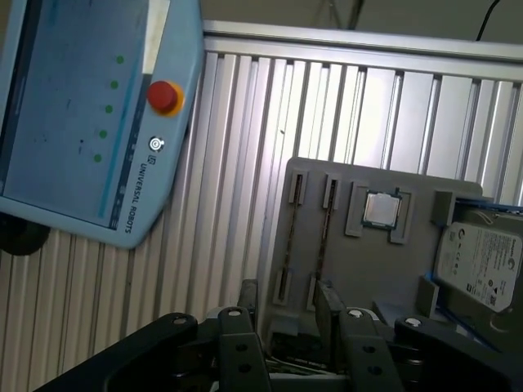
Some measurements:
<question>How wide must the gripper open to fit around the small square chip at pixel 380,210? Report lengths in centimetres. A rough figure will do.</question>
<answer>~3 cm</answer>
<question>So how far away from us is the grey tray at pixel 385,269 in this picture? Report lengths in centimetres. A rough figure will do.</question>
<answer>~35 cm</answer>
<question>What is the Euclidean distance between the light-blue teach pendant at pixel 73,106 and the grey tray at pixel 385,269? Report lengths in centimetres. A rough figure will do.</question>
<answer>~39 cm</answer>
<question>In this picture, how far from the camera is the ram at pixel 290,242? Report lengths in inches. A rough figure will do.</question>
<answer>~14 in</answer>
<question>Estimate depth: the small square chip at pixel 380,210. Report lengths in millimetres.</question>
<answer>~334 mm</answer>
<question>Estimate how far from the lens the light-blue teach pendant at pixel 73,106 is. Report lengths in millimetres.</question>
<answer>~356 mm</answer>
